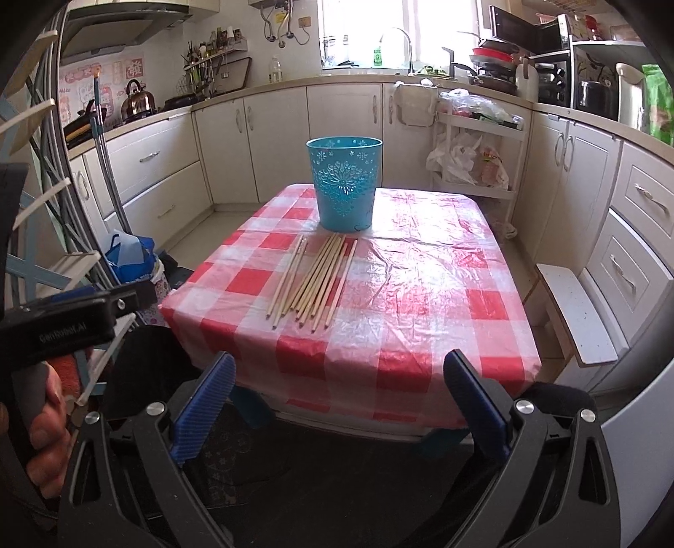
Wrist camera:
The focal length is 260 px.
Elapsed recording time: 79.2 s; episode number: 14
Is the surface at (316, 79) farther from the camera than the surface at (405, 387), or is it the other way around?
The surface at (316, 79)
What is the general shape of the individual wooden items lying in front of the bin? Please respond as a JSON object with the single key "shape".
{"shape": "long, thin stick"}
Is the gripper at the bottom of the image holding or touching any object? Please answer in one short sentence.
The gripper's jaws are open and are not holding anything.
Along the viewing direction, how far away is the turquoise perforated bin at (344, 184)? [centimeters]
40.1 cm
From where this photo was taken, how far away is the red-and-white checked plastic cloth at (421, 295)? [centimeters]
32.7 cm
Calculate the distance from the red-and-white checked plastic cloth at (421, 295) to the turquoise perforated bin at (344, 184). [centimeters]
21.6 cm
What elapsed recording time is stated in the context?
79.2 s
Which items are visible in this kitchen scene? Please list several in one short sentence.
The view includes a table with a checked cover, a decorated bin, wooden sticks, white cabinets, a kettle, a faucet and a shelved cart.
